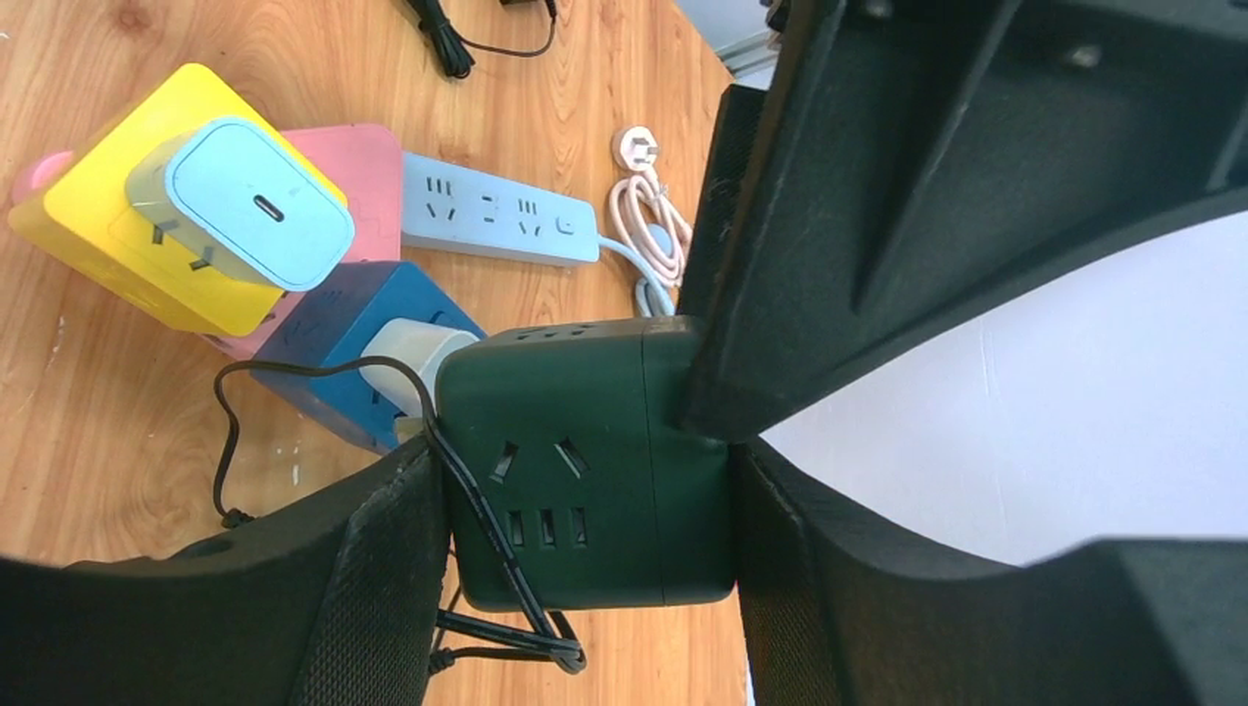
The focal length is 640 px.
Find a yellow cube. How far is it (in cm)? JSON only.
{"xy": [75, 216], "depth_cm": 15.9}
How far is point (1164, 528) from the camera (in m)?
0.51
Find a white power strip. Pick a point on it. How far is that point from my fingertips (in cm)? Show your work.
Where the fingertips would meet: at (592, 432), depth ≈ 14.9 cm
White power strip: at (474, 214), depth ≈ 35.8 cm
Forward = object depth − fingertip depth = 35.8 − 14.9 = 20.9 cm
Right of the fingertips ≈ -7.5 cm
Down from the fingertips ≈ -9.6 cm
Total distance = √(forward² + right² + down²) = √(20.9² + (-7.5)² + (-9.6)²) = 24.2 cm
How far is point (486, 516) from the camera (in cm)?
12.4
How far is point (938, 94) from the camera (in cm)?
8.5
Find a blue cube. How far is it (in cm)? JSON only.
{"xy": [370, 293], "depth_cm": 22.4}
